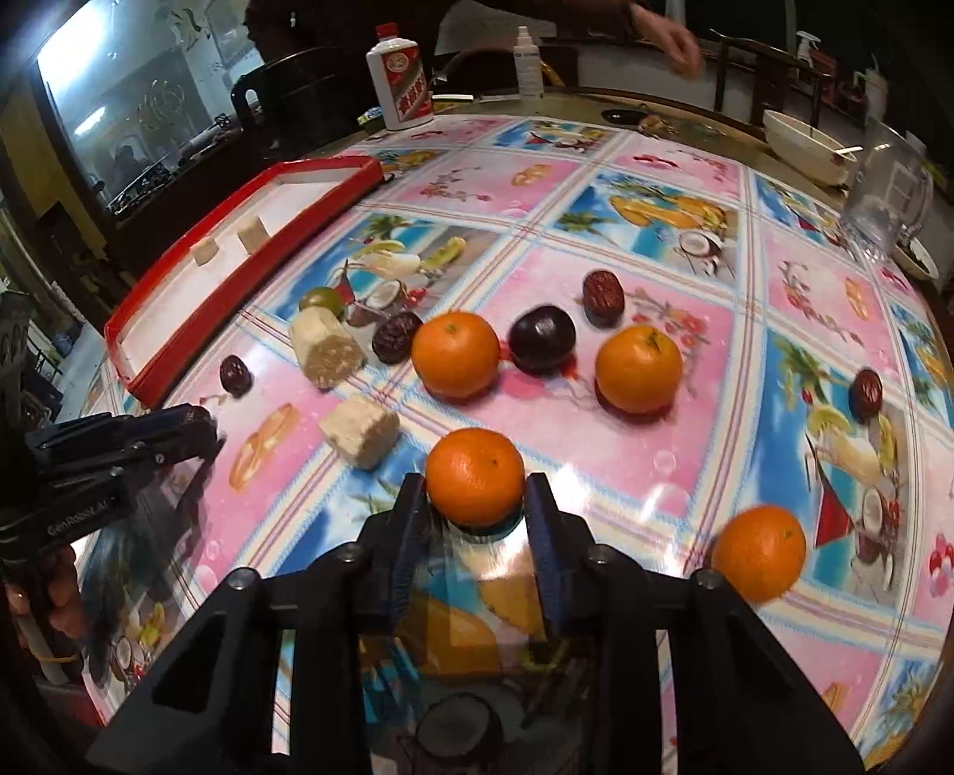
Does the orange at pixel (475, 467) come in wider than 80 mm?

no

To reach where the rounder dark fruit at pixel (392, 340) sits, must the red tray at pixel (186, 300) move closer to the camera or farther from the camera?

closer

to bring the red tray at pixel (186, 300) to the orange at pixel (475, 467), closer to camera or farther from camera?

closer

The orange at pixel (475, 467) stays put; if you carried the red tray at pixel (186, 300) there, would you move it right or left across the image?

right

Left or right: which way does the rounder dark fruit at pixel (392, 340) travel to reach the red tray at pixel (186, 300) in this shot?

left

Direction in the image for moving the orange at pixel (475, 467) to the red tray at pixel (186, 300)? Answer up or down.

up

